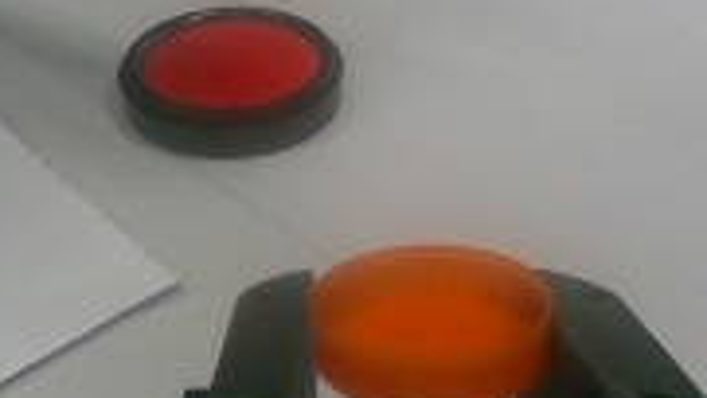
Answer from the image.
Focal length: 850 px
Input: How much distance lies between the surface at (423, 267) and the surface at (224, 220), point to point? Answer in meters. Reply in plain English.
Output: Around 0.121 meters, point to point.
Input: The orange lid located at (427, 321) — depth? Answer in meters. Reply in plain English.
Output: Depth: 0.104 meters.
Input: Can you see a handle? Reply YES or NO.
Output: NO
